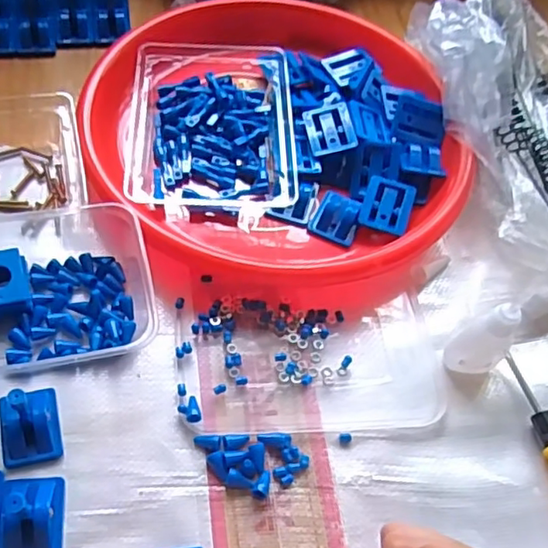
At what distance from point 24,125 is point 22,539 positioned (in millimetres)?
331

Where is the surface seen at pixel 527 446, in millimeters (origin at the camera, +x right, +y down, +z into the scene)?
(156, 108, 387)

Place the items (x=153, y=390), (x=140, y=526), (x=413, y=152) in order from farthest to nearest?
(x=413, y=152), (x=153, y=390), (x=140, y=526)

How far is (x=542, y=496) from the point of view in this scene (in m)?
0.37

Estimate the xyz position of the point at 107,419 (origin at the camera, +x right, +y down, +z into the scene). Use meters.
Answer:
(-0.102, 0.090, 0.354)

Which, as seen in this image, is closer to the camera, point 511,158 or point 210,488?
point 210,488

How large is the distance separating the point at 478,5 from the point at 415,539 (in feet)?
1.47

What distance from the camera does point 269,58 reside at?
53.0cm

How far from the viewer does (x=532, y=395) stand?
39.9 cm

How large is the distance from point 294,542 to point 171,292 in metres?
0.18

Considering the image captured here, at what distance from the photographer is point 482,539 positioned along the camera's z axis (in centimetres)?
35.0

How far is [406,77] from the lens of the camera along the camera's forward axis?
0.55 metres

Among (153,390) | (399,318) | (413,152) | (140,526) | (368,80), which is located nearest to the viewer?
(140,526)

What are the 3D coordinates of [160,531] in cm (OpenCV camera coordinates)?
(-6.3, 14.4, 32.1)

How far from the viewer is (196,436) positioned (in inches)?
13.95

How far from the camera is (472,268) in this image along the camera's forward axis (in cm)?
45.5

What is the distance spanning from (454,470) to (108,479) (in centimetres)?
20.8

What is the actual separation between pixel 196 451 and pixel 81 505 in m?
0.07

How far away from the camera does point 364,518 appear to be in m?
0.34

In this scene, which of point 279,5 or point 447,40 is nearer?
point 447,40

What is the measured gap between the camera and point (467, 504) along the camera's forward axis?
1.181 ft

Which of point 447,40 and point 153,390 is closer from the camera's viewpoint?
point 153,390
